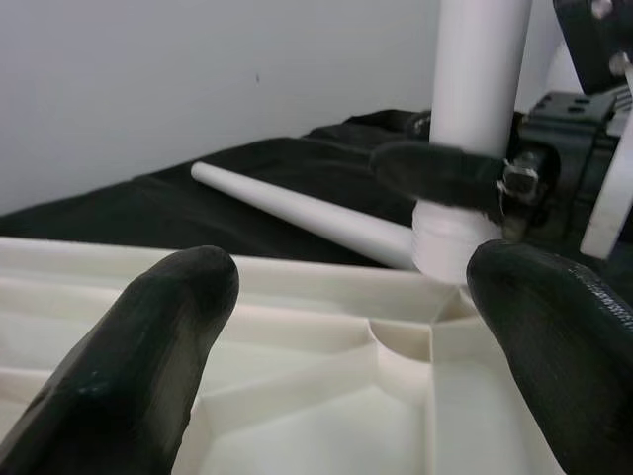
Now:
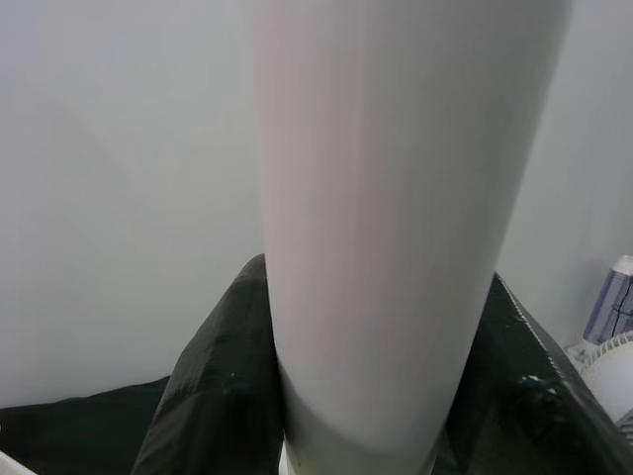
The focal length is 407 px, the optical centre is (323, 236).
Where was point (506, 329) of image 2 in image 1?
on the gripper
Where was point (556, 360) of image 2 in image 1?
on the gripper
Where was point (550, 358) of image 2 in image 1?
on the gripper
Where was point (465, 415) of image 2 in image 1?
on the gripper
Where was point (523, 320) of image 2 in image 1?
on the gripper
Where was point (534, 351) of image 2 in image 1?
on the gripper
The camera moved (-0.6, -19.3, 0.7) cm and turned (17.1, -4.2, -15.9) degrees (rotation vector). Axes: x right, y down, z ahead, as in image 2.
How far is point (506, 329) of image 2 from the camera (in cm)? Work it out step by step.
Same point in image 1: it moves with the camera, so can't triangulate
Depth by eye ≈ 6.3 cm
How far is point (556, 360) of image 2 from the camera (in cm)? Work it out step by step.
Same point in image 1: it moves with the camera, so can't triangulate
Depth by eye ≈ 5.9 cm
